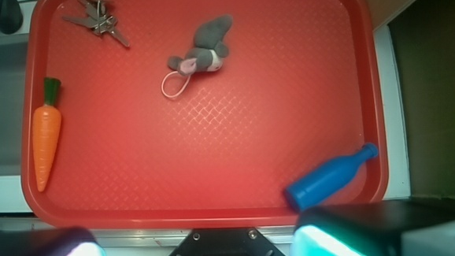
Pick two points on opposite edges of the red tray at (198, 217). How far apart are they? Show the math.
Physical size: about 41.8 cm
Edge pixels: (24, 101), (379, 97)
Size in the image = sqrt((379 - 24)^2 + (101 - 97)^2) = 355 px
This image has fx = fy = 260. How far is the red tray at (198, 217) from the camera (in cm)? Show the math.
Distance = focal length * physical size / size in the image = 260 * 41.8 / 355 = 30.6 cm
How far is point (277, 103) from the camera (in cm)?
31.1
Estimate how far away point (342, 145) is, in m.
0.307
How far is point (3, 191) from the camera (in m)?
0.307
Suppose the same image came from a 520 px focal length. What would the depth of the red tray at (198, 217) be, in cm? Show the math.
Distance = focal length * physical size / size in the image = 520 * 41.8 / 355 = 61.2 cm
